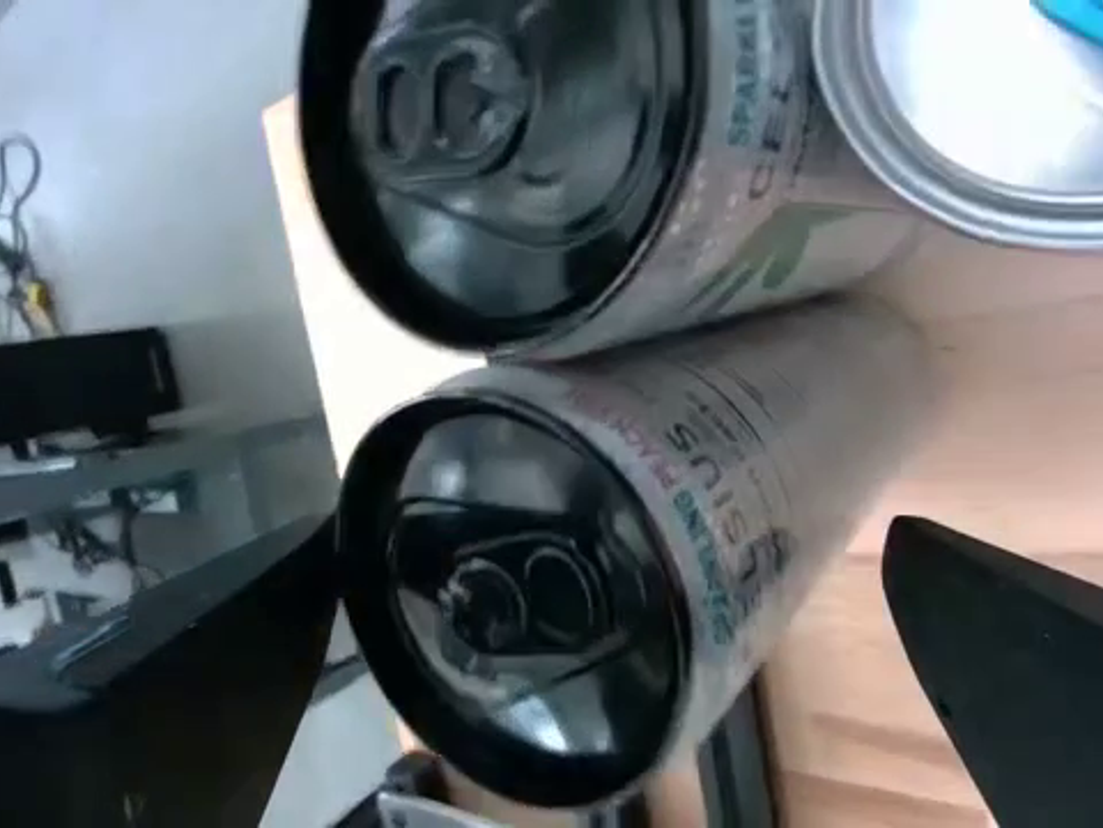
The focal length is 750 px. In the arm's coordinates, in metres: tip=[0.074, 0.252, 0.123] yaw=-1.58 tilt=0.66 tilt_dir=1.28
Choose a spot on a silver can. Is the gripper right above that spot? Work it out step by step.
Silver can: at (1053, 150)
Where the gripper would land: (590, 551)
Gap right in the picture ≈ 0.052 m
Gap up in the picture ≈ 0.051 m
Picture right, in the arm's axes = (cos(yaw), sin(yaw)) = (cos(-1.58), sin(-1.58)) = (-0.009, -1.000)
Picture up, in the arm's axes = (-sin(yaw), cos(yaw)) = (1.000, -0.009)
Move = gap right × picture right + gap up × picture up = 0.052 × (-0.009, -1.000) + 0.051 × (1.000, -0.009) = (0.051, -0.052) m
New position = tip + move = (0.074, 0.252) + (0.051, -0.052) = (0.125, 0.200) m
Distance to move = √(0.051² + (-0.052)²) = 0.073 m
Lined up (within 0.02 m)? 0.073 ≥ 0.02, so no
